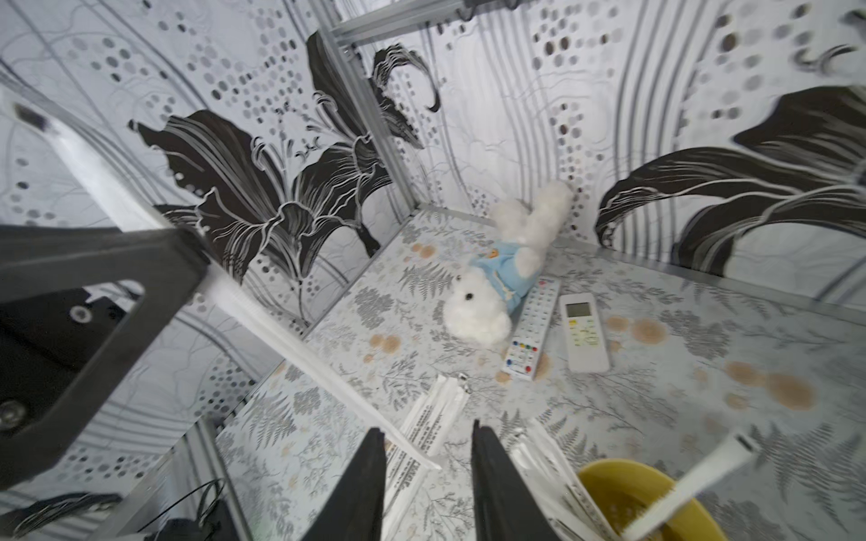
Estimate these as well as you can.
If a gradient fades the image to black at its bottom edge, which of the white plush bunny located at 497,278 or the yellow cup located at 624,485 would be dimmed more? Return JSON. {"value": "the yellow cup"}
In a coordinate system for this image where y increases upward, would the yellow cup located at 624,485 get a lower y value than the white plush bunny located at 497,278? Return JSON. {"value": "yes"}
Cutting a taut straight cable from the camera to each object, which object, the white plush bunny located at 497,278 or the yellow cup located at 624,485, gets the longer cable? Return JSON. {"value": "the white plush bunny"}
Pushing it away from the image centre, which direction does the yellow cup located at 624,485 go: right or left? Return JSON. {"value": "right"}
